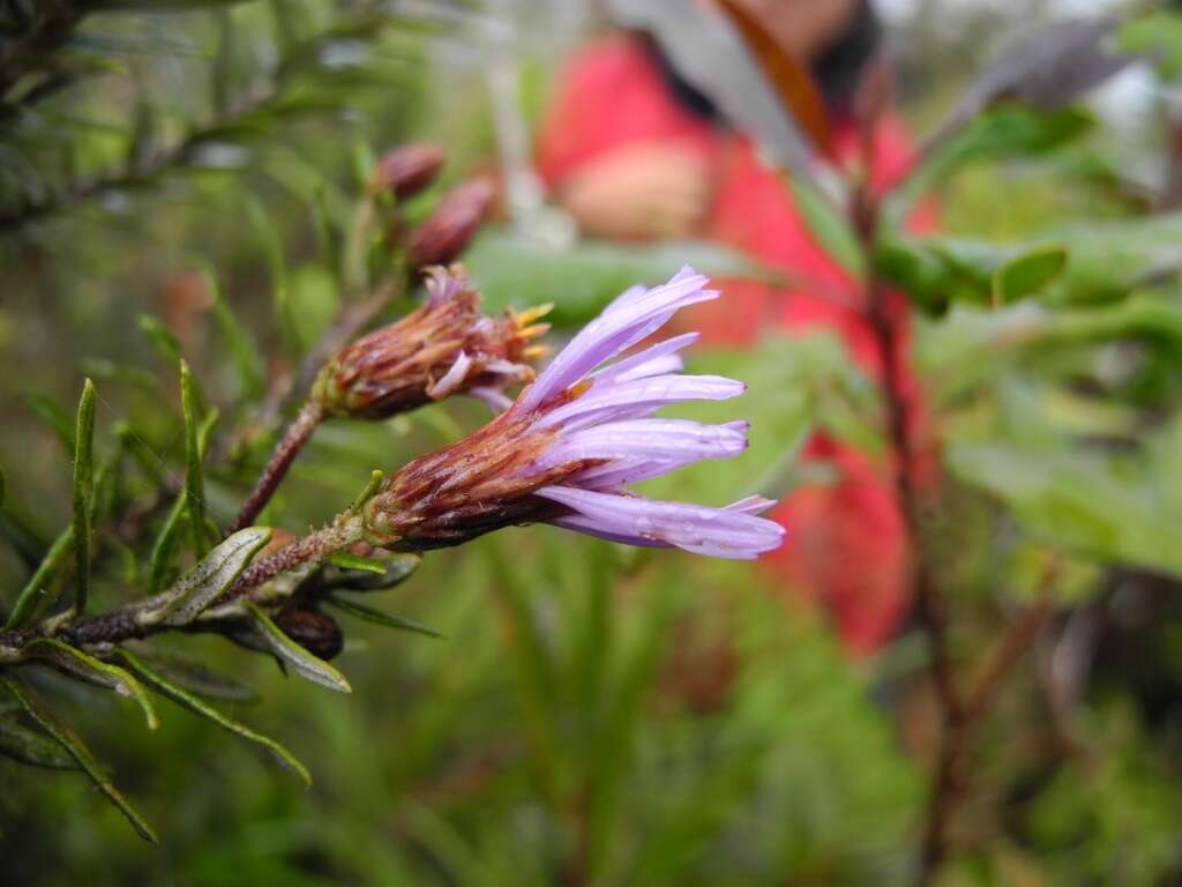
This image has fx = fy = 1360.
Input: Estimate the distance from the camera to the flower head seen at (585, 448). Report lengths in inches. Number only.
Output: 3.1
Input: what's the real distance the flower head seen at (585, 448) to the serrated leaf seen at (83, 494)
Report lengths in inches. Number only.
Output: 1.1
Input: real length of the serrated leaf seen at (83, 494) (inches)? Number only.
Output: 0.5
